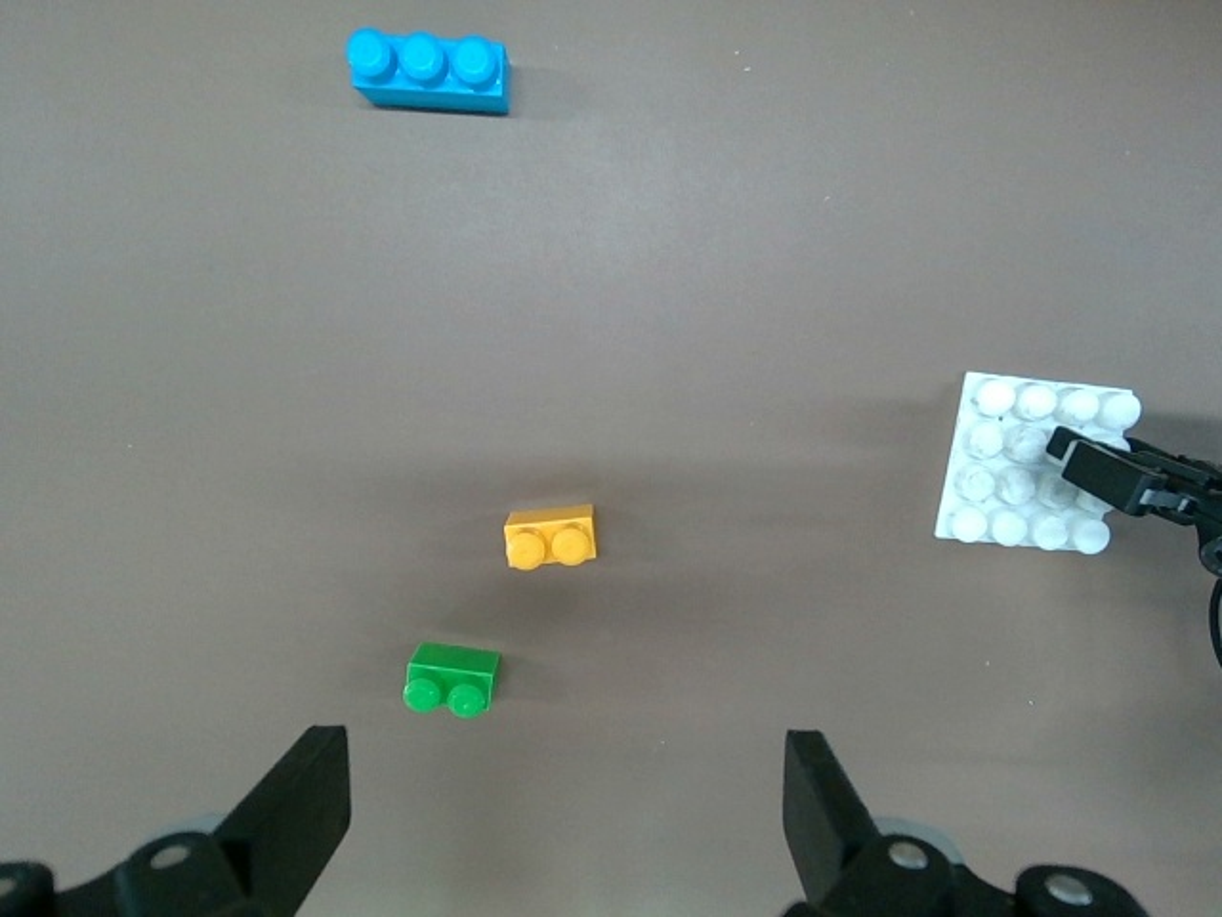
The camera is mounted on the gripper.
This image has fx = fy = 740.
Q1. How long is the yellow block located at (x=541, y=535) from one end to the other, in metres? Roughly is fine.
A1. The physical length of the yellow block located at (x=541, y=535) comes to roughly 0.06 metres.

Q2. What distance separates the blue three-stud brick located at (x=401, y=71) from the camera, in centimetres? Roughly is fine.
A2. The range from the camera to the blue three-stud brick located at (x=401, y=71) is 46 centimetres.

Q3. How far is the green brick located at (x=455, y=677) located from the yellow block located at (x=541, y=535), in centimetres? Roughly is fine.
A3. The distance of the green brick located at (x=455, y=677) from the yellow block located at (x=541, y=535) is about 13 centimetres.

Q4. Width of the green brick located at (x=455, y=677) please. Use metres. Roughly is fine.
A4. A gripper closing on the green brick located at (x=455, y=677) needs an opening of about 0.06 metres.

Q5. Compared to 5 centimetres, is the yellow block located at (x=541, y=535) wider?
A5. No.

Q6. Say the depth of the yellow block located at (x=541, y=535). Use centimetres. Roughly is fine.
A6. Relative to the camera, the yellow block located at (x=541, y=535) sits at a depth of 51 centimetres.

